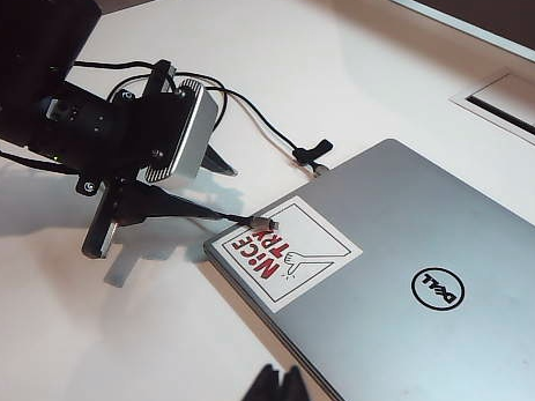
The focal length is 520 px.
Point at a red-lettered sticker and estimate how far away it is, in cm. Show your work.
Position in the image: (283, 261)
Opposite edges: (242, 279), (327, 221)
Size in the image = √((327 - 242)² + (279 - 221)²) = 103 px
Actual size ≈ 8.9 cm
Depth = focal length · actual size / size in the image = 520 · 8.9 / 103 = 44.9 cm
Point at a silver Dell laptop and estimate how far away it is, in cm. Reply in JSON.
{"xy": [460, 333], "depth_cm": 37.6}
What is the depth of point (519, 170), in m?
0.540
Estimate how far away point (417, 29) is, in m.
0.778
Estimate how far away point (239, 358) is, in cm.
38.0
